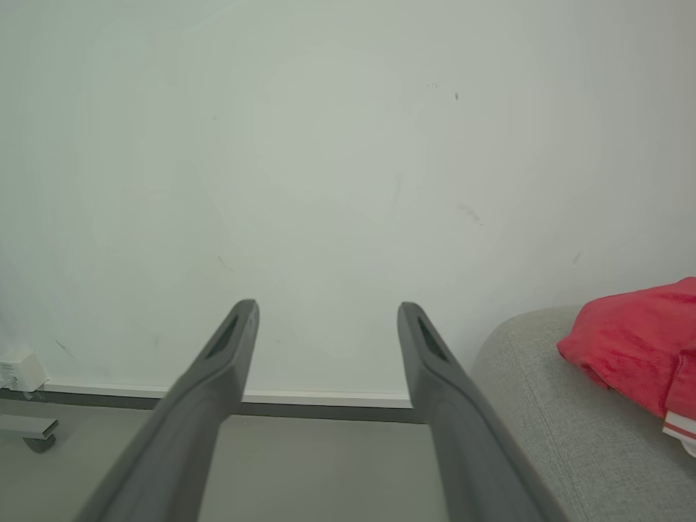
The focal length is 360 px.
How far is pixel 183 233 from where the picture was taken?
2.075 ft

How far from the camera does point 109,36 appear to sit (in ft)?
1.740

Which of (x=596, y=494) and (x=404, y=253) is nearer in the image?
(x=596, y=494)

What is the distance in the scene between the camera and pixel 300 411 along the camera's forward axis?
2.453 ft

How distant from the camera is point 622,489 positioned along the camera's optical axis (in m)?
0.230

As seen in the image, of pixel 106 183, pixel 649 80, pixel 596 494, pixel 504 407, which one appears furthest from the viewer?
pixel 106 183

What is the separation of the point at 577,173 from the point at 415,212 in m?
0.228

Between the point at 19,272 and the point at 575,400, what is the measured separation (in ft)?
3.342

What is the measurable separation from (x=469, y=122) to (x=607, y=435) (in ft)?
1.342

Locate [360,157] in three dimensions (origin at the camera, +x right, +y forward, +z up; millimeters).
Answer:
(17, 546, 154)

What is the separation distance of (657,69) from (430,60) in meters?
0.282

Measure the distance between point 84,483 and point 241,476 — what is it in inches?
12.68

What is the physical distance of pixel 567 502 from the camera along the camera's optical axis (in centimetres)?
24.2

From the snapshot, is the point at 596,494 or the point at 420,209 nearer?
the point at 596,494

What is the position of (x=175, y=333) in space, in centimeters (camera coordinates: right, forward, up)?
(-37.1, 72.2, -15.4)

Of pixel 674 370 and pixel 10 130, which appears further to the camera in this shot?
pixel 10 130

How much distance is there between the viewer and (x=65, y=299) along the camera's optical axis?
73.0cm

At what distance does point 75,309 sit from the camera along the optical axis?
2.418 feet

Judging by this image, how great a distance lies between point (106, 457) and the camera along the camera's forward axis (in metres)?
0.677

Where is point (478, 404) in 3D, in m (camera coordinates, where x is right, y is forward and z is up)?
(0.027, 0.072, -0.030)

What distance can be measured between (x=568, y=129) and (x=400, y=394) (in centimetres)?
52.7

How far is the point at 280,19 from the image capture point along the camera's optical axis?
0.496m

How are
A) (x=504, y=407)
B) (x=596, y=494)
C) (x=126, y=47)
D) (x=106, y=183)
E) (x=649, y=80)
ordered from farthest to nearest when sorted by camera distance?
1. (x=106, y=183)
2. (x=126, y=47)
3. (x=649, y=80)
4. (x=504, y=407)
5. (x=596, y=494)
